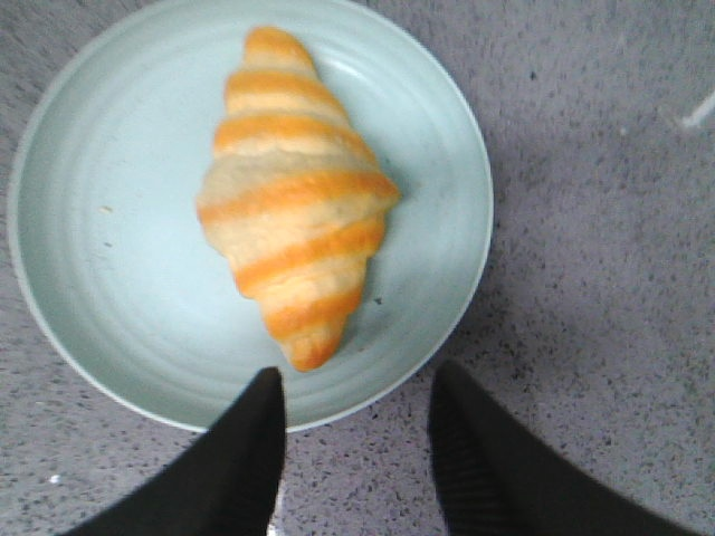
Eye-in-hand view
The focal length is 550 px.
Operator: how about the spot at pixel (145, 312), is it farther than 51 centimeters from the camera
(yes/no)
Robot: No
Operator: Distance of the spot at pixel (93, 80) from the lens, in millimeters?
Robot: Roughly 251 millimeters from the viewpoint.
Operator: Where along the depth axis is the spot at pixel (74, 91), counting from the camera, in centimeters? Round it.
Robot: It's roughly 25 centimeters from the lens.
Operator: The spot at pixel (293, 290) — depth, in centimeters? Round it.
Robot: It's about 22 centimeters away.
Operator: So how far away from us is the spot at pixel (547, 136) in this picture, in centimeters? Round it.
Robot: 29 centimeters, roughly.
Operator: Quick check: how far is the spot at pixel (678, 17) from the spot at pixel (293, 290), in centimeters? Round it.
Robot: My estimate is 27 centimeters.
